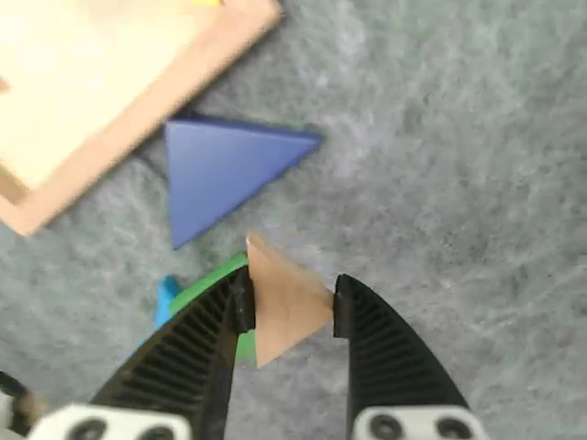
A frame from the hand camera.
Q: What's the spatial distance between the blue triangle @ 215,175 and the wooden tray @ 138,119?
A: 1.1 inches
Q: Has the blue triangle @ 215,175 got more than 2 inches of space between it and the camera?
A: Yes.
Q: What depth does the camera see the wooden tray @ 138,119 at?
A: I'd estimate 5.0 inches.
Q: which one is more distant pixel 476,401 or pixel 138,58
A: The farther one is pixel 476,401.
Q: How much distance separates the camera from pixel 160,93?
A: Estimated at 4.8 inches.
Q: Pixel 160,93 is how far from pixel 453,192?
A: Just about 3.9 inches.
